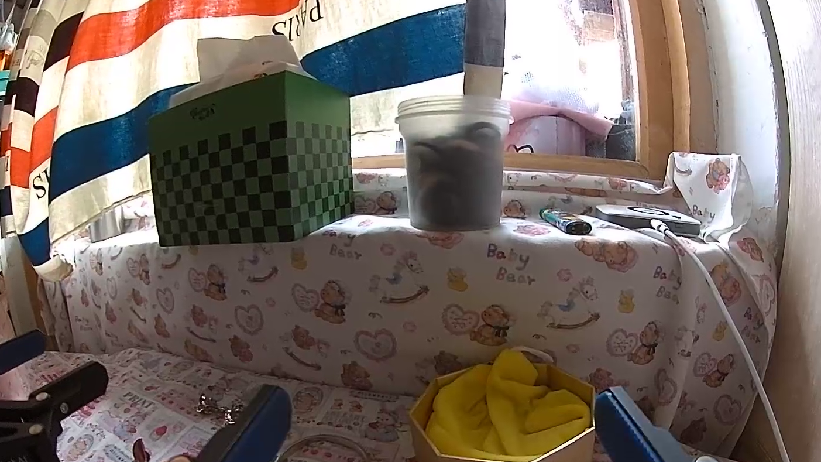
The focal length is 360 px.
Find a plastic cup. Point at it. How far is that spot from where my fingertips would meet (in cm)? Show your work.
Where the fingertips would meet: at (447, 383), depth ≈ 12.9 cm
Plastic cup: at (454, 136), depth ≈ 25.0 cm
Forward = object depth - fingertip depth = 25.0 - 12.9 = 12.1 cm
Right of the fingertips ≈ 0.6 cm
Down from the fingertips ≈ -14.6 cm
Distance = √(forward² + right² + down²) = √(12.1² + 0.6² + (-14.6)²) = 19.0 cm
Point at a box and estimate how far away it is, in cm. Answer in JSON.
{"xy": [249, 163], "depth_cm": 23.4}
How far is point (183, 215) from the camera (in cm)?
25.7
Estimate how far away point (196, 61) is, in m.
0.260
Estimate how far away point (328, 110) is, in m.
0.284
